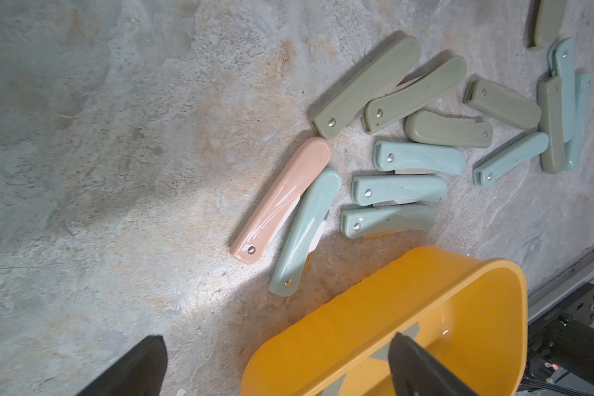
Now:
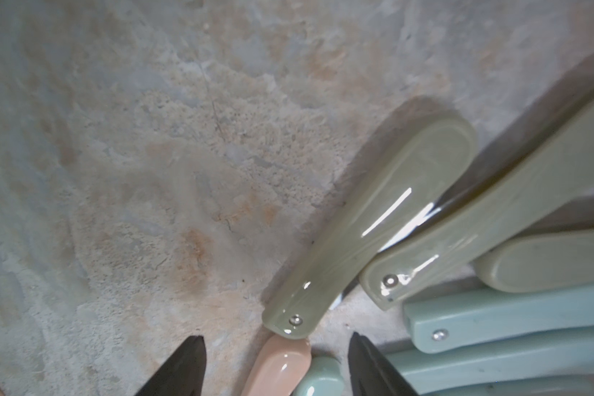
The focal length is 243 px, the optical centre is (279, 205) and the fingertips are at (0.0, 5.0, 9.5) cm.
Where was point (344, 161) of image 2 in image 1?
[371, 44]
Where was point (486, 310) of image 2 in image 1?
[410, 147]
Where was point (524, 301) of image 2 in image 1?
[423, 145]
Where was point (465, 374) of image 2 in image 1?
[394, 189]
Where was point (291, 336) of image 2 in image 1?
[325, 134]
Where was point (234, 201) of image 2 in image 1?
[318, 35]
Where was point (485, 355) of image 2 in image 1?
[405, 175]
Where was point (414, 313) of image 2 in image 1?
[382, 142]
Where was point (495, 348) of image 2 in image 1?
[409, 173]
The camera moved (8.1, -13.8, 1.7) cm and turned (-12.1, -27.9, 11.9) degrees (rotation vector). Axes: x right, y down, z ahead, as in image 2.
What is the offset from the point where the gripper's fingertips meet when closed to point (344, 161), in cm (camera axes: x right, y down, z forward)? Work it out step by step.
In image 1: (371, 44)
Lens distortion: small
Without the rotation = (371, 44) rotated by (12.1, 27.9, -11.9) degrees = (532, -188)
Parallax in y = -188 - 161 = -349 px
Pixels from centre = -188 - 205 = -393 px
Depth = (focal length × move down - pixels from centre × move ahead) / parallax = (243 × (-13.8) - (-393) × 1.7) / (-349) = (-3353.4 - (-668.1)) / (-349) = -2685.3 / (-349) = 7.7 cm
Right of the camera = (x - centre x) × depth / focal length = (344 - 279) × 7.7 / 243 = 2.1 cm
Down from the camera = (y - centre y) × depth / focal length = (161 - 205) × 7.7 / 243 = -1.4 cm
From the fingertips = (right, down, depth) - fingertips = (2.1, -1.4, 7.7) - (0.0, 5.0, 9.5) = (2.1, -6.4, -1.8) cm
If I closed now, would that point be between the fingertips? no
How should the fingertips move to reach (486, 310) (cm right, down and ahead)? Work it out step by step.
In image 1: (410, 147)
Lens distortion: small
Without the rotation = (410, 147) rotated by (12.1, 27.9, -11.9) degrees = (642, -34)
Parallax in y = -34 - 310 = -344 px
Pixels from centre = -34 - 205 = -239 px
Depth = (focal length × move down - pixels from centre × move ahead) / parallax = (243 × (-13.8) - (-239) × 1.7) / (-344) = (-3353.4 - (-406.3)) / (-344) = -2947.1 / (-344) = 8.6 cm
Right of the camera ≈ 7.3 cm
Down from the camera ≈ 3.5 cm
From the fingertips = (right, down, depth) - fingertips = (7.3, 3.5, 8.6) - (0.0, 5.0, 9.5) = (7.3, -1.5, -0.9) cm
If I closed now, would that point be between the fingertips? no
